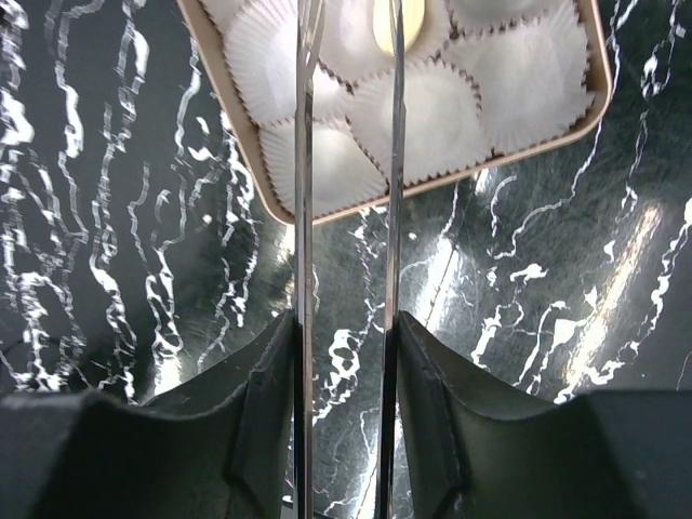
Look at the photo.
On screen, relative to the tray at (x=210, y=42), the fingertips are lower.
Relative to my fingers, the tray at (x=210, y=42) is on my left.
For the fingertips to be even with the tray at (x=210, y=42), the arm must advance 16.5 cm.
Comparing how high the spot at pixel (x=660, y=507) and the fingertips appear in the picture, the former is lower.
